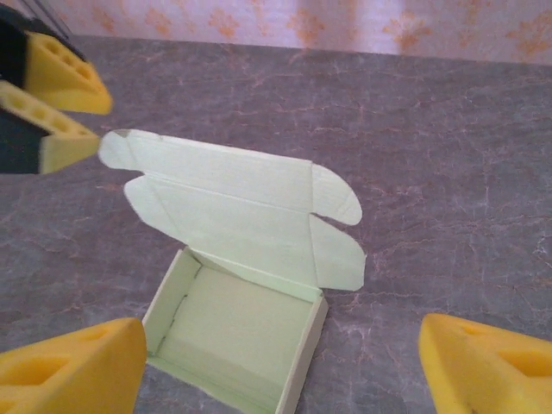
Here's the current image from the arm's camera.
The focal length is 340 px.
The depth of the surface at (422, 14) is 40.9 cm.
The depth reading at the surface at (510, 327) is 27.5 cm.
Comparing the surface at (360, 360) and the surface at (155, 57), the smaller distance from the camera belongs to the surface at (360, 360).
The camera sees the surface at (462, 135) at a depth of 37.7 cm.
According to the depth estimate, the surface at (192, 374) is 31.2 cm from the camera.
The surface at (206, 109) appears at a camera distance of 50.1 cm.
